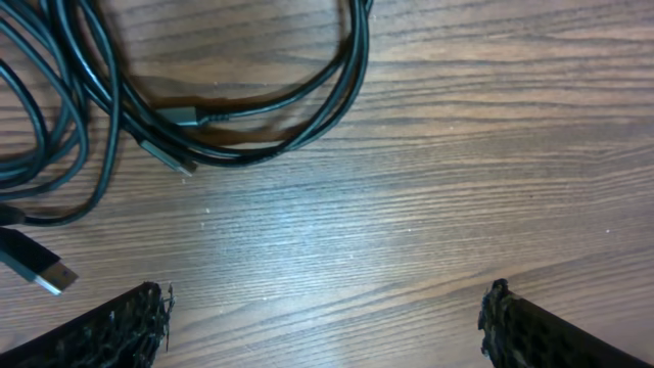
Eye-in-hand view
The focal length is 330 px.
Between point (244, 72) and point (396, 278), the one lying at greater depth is point (396, 278).
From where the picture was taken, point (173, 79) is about 16 cm away.
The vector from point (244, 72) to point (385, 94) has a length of 7 cm.
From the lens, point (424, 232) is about 23 cm away.
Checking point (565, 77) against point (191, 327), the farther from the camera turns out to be point (191, 327).
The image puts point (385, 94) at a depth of 18 cm.
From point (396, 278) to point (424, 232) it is 4 cm.
